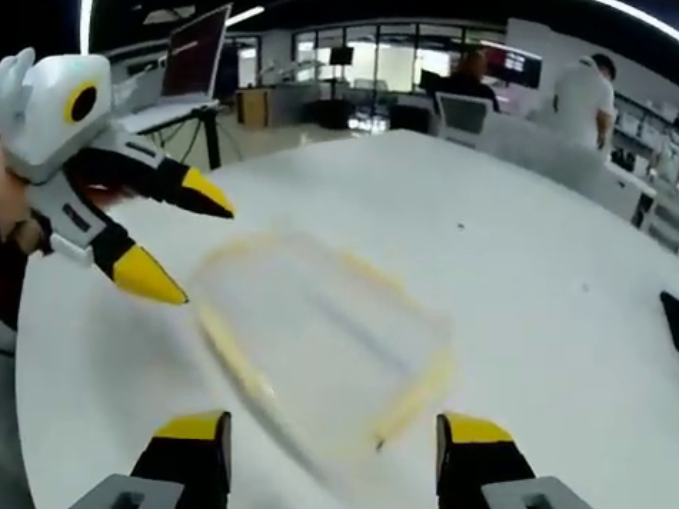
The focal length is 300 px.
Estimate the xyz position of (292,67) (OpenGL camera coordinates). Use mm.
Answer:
(-829, 3496, -4824)

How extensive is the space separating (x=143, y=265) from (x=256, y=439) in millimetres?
131

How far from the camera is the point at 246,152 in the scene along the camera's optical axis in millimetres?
3518

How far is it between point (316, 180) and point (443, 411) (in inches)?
17.68

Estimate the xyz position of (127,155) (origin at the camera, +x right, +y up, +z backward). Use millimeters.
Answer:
(-148, 75, -169)

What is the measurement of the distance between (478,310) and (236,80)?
5.95 meters

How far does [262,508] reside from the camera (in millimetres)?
126

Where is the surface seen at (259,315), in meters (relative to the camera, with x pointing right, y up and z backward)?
(-0.072, -0.054, -0.261)

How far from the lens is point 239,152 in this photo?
11.528ft

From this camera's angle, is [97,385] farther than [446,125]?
No

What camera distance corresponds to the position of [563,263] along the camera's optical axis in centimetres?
36.0

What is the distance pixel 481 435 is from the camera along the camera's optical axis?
0.253 ft

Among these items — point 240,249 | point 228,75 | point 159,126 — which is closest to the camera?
point 240,249

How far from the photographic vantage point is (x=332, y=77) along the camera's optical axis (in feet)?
15.64

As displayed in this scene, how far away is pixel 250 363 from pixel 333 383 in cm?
6.6

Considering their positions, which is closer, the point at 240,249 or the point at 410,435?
the point at 410,435

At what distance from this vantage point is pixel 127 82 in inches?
145.98

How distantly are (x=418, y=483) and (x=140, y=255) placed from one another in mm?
218

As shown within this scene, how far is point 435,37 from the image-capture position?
4.12m

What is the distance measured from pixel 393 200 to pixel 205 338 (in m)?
0.35

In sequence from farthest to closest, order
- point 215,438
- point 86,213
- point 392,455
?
point 392,455
point 86,213
point 215,438

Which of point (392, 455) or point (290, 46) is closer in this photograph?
point (392, 455)

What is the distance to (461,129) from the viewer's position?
6.642 feet
